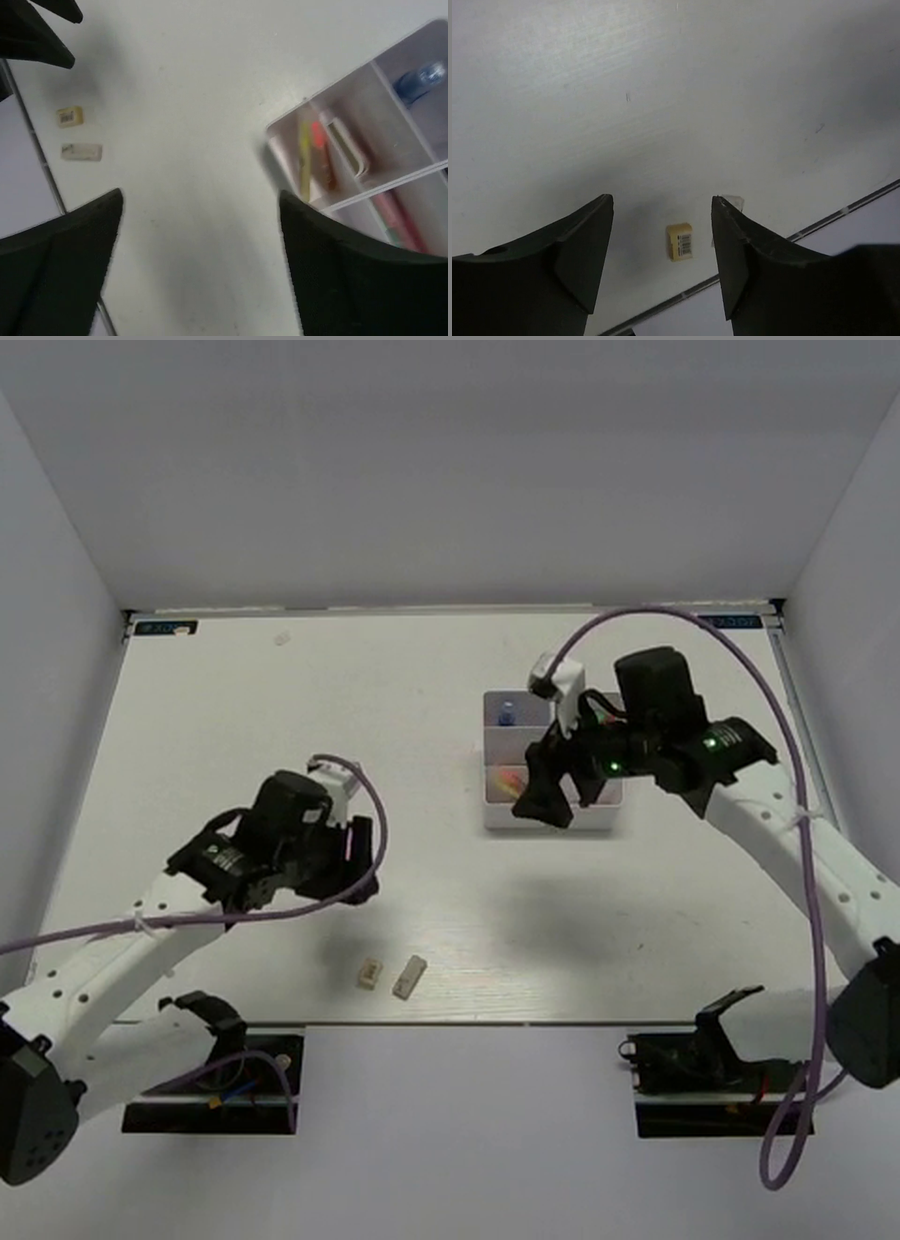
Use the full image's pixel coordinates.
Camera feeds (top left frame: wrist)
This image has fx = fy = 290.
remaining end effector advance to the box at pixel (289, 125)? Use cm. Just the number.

13.4

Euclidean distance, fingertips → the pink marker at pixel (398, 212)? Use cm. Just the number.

25.2

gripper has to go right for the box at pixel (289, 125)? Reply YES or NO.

YES

